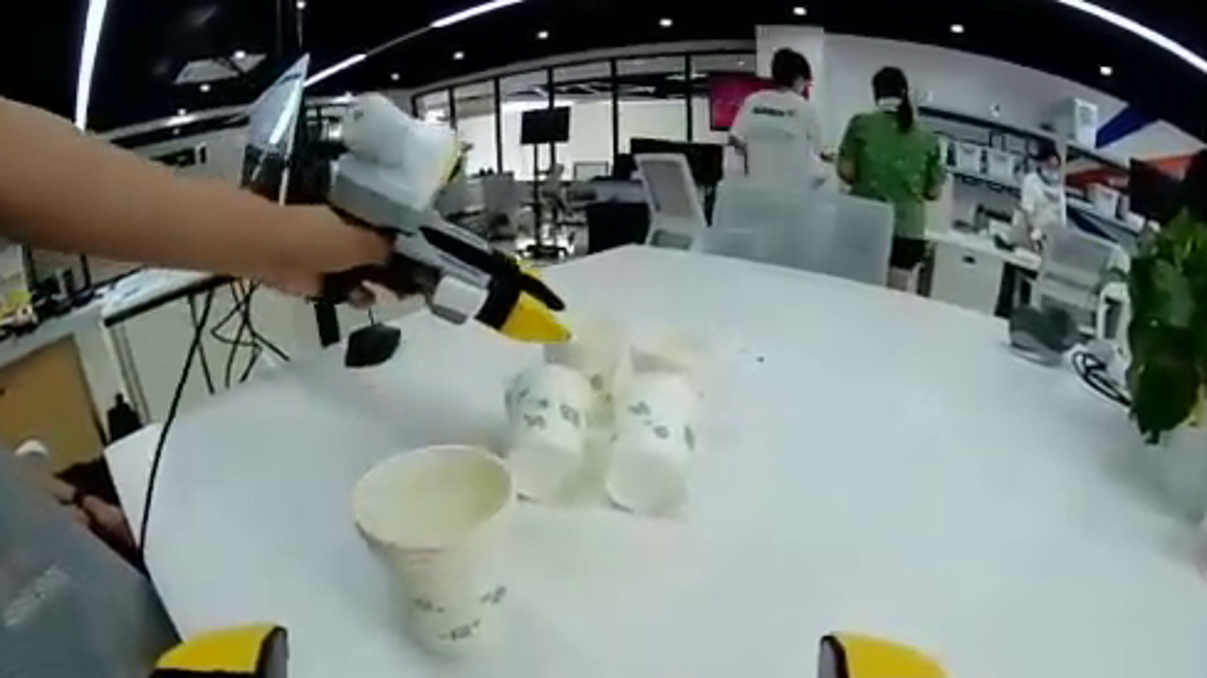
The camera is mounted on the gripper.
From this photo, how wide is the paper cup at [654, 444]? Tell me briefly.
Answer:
Edge to edge, the paper cup at [654, 444] spans 5.3 cm.
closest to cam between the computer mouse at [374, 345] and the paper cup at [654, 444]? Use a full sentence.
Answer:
Comparing the computer mouse at [374, 345] with the paper cup at [654, 444], the nearer to the camera is the paper cup.
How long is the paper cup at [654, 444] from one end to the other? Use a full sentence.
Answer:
The estimated length of the paper cup at [654, 444] is 10.3 cm.
